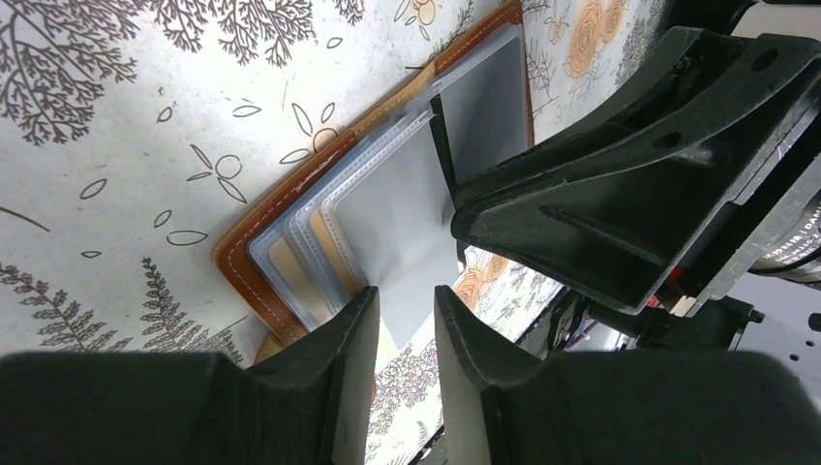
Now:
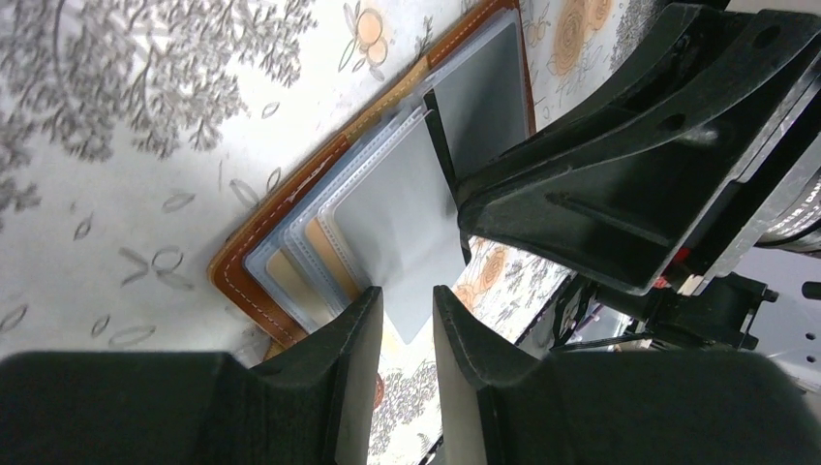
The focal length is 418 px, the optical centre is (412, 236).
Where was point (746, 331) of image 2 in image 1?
[734, 349]
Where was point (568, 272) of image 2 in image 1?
[563, 285]
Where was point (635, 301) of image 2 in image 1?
[627, 320]
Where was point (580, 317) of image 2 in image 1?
[573, 330]
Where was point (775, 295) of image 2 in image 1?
[760, 316]
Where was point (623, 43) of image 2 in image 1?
[627, 61]
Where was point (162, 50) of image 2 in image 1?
out of view
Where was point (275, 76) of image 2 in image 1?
[342, 11]
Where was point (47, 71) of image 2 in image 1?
out of view
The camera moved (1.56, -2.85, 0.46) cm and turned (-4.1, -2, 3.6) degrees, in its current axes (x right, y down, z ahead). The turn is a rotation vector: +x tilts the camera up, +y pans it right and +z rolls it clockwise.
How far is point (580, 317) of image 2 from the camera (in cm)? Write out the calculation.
Match in image 1: (573, 330)
Lens distortion: small
Corrected for the turn = (573, 330) rotated by (4.1, 2, -3.6) degrees = (593, 289)
Parallax in y = 289 - 317 = -28 px
Pixels from centre = 289 - 236 = 53 px
Depth = (focal length * move down - pixels from centre * move ahead) / parallax = (418 * (-2.85) - 53 * 0.46) / (-28) = (-1191.3 - 24.38) / (-28) = -1215.68 / (-28) = 43.4 cm
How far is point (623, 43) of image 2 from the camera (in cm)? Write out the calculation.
Match in image 1: (627, 61)
Lens distortion: small
Corrected for the turn = (627, 61) rotated by (4.1, 2, -3.6) degrees = (641, 6)
Parallax in y = 6 - 43 = -37 px
Pixels from centre = 6 - 236 = -230 px
Depth = (focal length * move down - pixels from centre * move ahead) / parallax = (418 * (-2.85) - (-230) * 0.46) / (-37) = (-1191.3 - (-105.8)) / (-37) = -1085.5 / (-37) = 29.3 cm
